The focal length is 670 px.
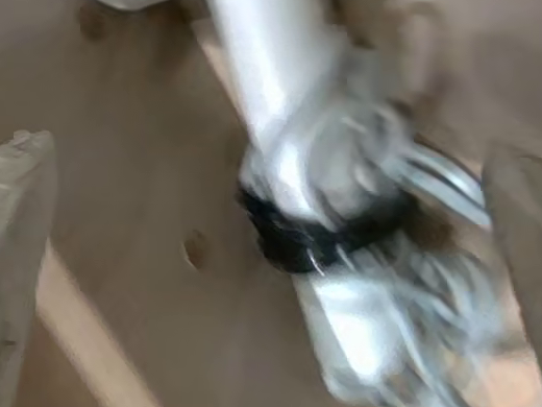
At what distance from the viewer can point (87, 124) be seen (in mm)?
195

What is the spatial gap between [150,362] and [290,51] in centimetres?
10.0

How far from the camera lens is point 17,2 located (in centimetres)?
18.4

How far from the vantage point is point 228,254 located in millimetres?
235

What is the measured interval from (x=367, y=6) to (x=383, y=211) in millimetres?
69

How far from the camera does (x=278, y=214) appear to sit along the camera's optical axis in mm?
228

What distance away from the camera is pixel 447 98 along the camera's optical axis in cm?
23.8

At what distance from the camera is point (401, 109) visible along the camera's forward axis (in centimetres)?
22.9

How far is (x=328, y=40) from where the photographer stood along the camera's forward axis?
0.684ft

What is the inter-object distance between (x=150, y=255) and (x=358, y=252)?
70 millimetres

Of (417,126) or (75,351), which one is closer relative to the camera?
(75,351)

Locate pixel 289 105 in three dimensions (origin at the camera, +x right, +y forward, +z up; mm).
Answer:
(5, 210, 30)

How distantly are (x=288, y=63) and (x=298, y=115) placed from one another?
0.02 m

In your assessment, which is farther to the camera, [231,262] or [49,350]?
[231,262]

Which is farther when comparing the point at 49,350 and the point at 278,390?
the point at 278,390

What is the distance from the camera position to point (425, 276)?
0.24 m

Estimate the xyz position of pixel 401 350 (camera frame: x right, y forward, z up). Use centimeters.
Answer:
(4.6, 24.7, -5.2)
